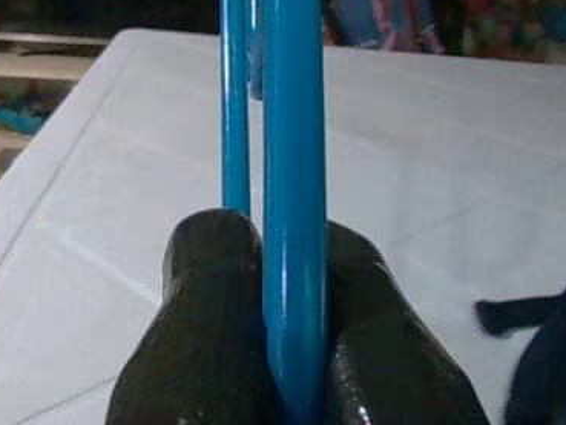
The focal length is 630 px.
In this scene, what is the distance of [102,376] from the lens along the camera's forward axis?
0.760 feet

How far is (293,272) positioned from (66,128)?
0.419 meters

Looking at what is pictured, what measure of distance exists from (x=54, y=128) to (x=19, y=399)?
27.2 cm

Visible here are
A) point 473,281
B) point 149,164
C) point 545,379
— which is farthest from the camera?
point 149,164

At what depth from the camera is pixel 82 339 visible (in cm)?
24.8

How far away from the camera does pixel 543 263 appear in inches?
13.44

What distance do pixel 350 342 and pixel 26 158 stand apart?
37.4 cm

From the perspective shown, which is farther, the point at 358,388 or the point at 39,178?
the point at 39,178

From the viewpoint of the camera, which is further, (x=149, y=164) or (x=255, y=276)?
(x=149, y=164)

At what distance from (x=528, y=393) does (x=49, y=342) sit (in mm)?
176

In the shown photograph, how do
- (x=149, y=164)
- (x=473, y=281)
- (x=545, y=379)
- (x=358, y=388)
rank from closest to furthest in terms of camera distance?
(x=358, y=388) < (x=545, y=379) < (x=473, y=281) < (x=149, y=164)

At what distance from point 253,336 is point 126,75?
1.803 feet

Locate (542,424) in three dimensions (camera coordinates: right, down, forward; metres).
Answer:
(0.078, 0.064, 0.197)

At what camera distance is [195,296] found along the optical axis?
0.227 ft

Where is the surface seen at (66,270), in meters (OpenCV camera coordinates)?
(-0.103, 0.028, 0.288)

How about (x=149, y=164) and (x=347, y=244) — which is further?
(x=149, y=164)

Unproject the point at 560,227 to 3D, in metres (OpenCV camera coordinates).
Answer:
(0.163, 0.009, 0.383)

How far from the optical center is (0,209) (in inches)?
13.11

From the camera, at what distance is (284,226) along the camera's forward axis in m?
0.068

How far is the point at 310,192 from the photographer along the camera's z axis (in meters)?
0.069

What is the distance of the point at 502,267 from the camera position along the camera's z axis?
334 mm

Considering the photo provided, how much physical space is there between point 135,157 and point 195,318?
1.186 ft

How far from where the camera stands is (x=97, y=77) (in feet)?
1.846
